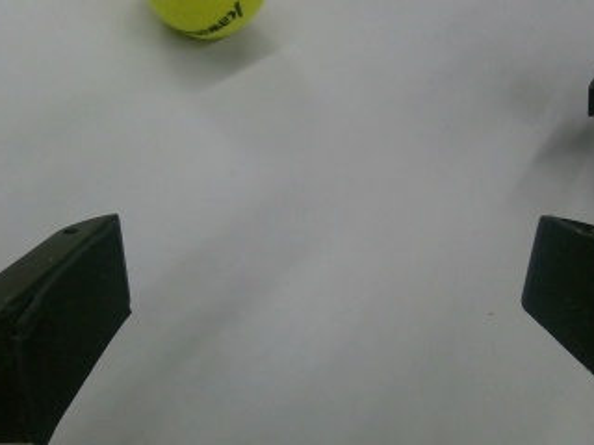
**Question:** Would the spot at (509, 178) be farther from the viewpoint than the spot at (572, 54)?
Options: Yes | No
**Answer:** No

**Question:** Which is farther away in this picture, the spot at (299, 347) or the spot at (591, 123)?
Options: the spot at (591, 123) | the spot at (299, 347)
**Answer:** the spot at (591, 123)

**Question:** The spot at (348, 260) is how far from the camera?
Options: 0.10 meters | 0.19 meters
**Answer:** 0.19 meters

